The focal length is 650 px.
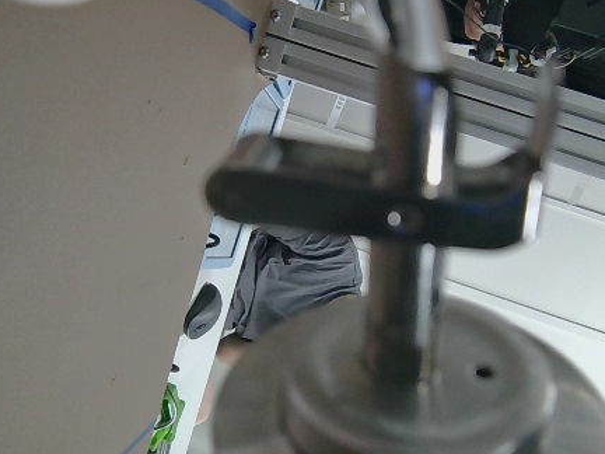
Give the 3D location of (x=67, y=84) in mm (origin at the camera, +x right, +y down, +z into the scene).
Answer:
(-111, -67, 311)

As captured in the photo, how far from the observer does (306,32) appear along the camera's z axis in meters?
0.564

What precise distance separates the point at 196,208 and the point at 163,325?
11.4 cm

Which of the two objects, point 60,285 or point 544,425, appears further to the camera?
point 60,285

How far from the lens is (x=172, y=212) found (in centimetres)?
51.8

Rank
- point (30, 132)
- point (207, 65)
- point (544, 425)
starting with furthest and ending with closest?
point (207, 65) → point (30, 132) → point (544, 425)

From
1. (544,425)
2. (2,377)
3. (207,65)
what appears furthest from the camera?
(207,65)

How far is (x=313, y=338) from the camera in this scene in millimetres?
149

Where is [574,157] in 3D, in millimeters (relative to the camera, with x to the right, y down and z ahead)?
(227, -58, 536)

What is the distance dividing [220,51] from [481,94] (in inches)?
8.58

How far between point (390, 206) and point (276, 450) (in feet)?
0.179

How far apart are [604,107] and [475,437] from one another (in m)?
0.481

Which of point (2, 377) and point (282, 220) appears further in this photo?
point (2, 377)

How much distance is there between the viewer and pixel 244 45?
0.548 metres

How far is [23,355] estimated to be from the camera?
0.355 metres

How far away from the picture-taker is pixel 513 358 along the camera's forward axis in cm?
13.9

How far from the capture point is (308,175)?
5.39 inches

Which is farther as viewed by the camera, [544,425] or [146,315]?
[146,315]

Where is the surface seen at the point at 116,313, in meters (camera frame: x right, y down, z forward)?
(-0.135, 0.063, 0.474)

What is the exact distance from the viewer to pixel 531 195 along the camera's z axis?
12.9cm

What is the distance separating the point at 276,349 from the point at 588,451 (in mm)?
70

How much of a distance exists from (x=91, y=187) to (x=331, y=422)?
11.01 inches

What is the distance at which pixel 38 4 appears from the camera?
27.1 centimetres
